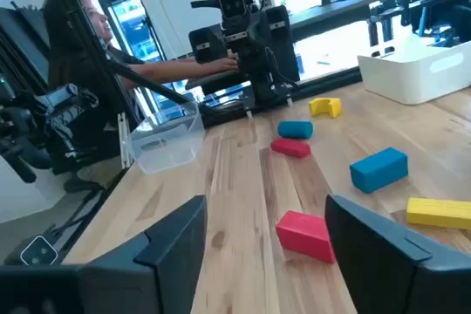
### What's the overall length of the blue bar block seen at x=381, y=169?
2.7 inches

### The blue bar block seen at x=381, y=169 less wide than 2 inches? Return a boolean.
true

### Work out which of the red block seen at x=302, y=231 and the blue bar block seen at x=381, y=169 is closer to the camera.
the red block

